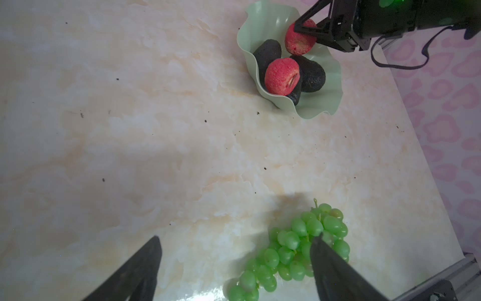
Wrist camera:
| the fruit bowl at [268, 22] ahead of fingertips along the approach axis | 33 cm |
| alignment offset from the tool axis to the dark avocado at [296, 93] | 11 cm right, 4 cm up |
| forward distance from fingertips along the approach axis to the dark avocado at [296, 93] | 24 cm |
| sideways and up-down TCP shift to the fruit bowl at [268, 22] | 7 cm right, 15 cm up |
